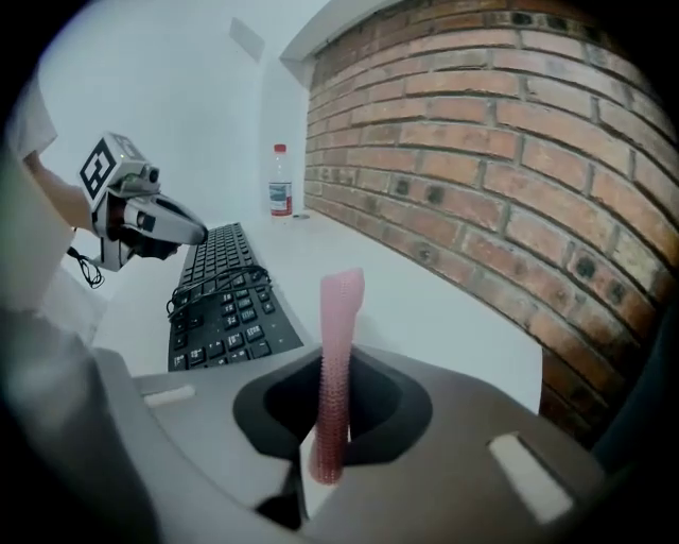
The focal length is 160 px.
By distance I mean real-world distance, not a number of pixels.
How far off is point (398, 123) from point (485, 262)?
33.9 centimetres

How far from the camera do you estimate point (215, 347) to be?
11.1 cm

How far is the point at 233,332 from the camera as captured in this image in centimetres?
13.0

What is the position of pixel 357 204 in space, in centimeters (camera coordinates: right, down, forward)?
(4.7, -18.2, 44.8)

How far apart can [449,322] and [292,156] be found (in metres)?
0.777

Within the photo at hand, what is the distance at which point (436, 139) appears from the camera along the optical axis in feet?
0.753

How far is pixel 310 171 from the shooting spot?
1.987ft

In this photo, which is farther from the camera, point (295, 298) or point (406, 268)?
point (406, 268)

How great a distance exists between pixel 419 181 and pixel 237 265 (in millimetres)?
369

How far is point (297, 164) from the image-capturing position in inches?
24.54

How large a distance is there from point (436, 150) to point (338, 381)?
374 mm

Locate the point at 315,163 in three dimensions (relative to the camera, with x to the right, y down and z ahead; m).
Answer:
(-0.100, -0.407, 0.561)

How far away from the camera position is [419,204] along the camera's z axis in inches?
11.88

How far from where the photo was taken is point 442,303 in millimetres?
233

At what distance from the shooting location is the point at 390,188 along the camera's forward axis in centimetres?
34.6

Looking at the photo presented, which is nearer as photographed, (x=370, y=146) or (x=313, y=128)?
(x=370, y=146)

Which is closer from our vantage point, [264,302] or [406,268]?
[264,302]

